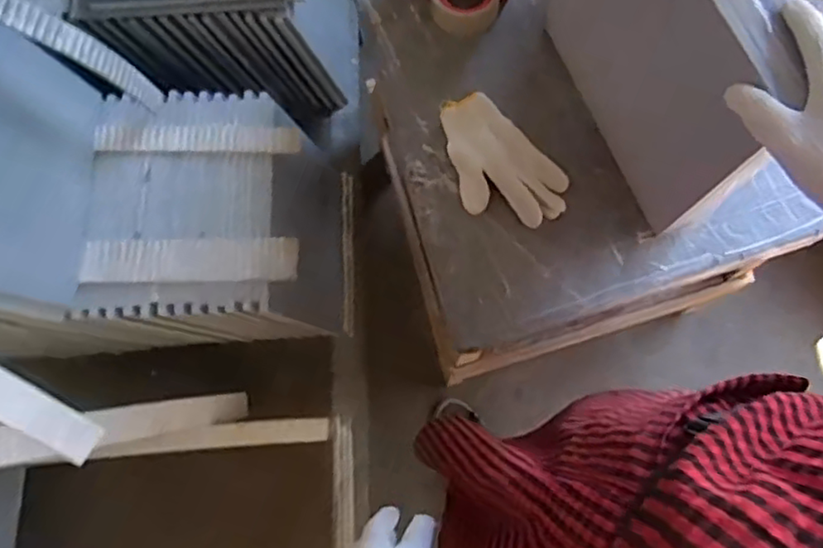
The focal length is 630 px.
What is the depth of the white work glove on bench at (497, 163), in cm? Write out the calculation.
Opposite edges: (442, 106), (557, 218)
Real span ~ 18.6 cm
Span in pixels = sqrt((557 - 442)**2 + (218 - 106)**2) = 161 px
Depth = focal length * real span / span in pixels = 630 * 18.6 / 161 = 72.8 cm
